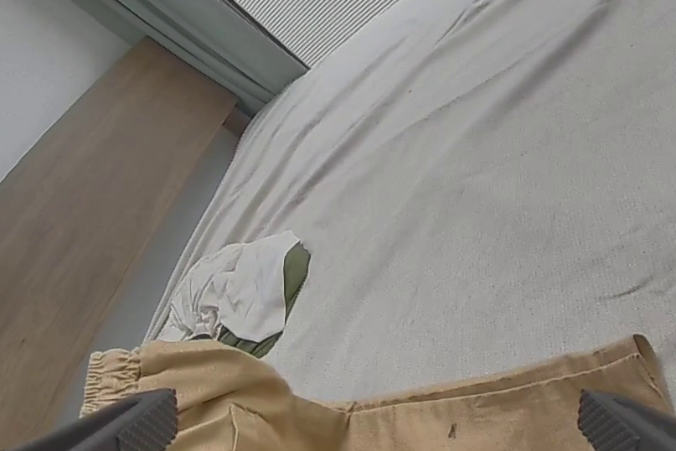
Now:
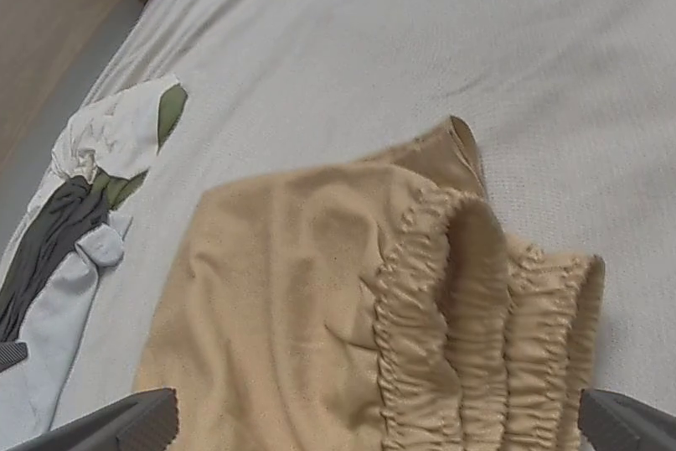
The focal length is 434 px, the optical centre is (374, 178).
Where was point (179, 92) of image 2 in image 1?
[302, 252]
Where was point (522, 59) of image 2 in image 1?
out of view
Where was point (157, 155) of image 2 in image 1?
[287, 319]
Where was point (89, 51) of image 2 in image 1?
[189, 186]
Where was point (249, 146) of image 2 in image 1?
[397, 329]
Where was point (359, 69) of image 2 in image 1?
[510, 257]
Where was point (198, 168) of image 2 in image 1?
[341, 345]
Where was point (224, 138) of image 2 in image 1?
[365, 315]
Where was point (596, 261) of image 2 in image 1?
out of view
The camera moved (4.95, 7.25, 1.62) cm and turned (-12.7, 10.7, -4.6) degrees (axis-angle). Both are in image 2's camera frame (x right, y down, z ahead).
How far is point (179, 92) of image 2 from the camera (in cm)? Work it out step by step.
In image 1: (302, 252)
Lens distortion: too large to triangulate
Depth ≈ 52.5 cm
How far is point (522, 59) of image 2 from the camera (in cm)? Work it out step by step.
In image 1: out of view, so can't triangulate
Depth ≈ 22.8 cm
